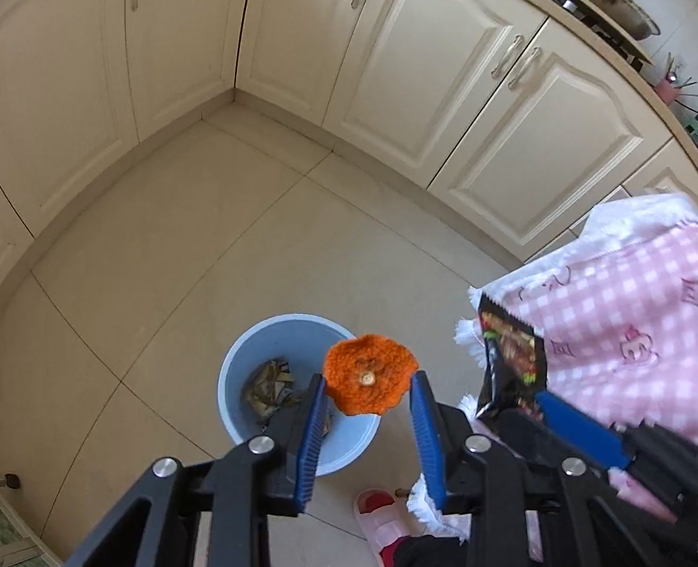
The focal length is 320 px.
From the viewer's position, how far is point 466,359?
855mm

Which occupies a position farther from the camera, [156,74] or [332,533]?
[156,74]

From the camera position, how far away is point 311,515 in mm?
570

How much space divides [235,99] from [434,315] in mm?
1094

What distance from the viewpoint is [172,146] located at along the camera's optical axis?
916 millimetres

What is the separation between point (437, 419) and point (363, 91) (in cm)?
95.7

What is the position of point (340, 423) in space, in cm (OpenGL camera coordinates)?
(-1.9, -27.6, -60.2)

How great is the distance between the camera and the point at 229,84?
0.983 metres

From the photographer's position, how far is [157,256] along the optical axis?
0.742 metres

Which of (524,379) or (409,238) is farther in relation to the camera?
(409,238)

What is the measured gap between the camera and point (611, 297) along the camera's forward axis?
8.76 inches

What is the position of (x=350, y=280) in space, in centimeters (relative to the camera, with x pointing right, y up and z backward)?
(0.4, 0.9, -86.7)

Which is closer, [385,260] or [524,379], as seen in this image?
[524,379]

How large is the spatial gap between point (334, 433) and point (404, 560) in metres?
0.297

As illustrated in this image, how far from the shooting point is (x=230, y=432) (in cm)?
39.5

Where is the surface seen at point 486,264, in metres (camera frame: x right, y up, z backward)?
(0.467, 0.070, -1.039)

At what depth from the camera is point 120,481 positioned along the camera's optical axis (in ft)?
1.570

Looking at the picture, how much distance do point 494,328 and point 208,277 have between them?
2.431 ft

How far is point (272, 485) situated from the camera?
68mm

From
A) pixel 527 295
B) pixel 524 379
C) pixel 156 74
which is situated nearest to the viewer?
pixel 524 379

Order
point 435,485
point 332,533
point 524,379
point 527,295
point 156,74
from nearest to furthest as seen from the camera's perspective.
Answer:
point 435,485 < point 524,379 < point 527,295 < point 332,533 < point 156,74

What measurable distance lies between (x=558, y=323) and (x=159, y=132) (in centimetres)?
114.1

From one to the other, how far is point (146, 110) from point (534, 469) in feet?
3.564
